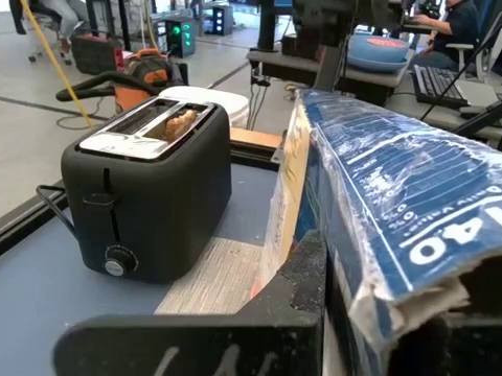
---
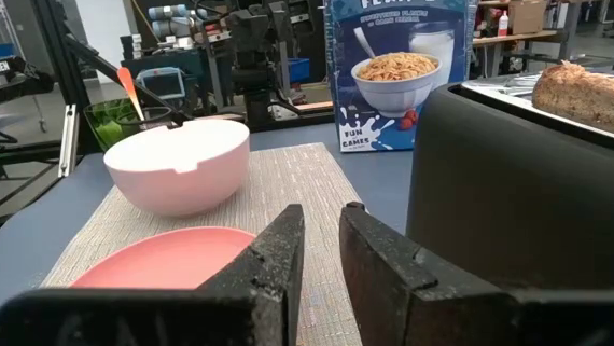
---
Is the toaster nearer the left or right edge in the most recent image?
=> Right
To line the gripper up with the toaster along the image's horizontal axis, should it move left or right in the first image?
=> Left
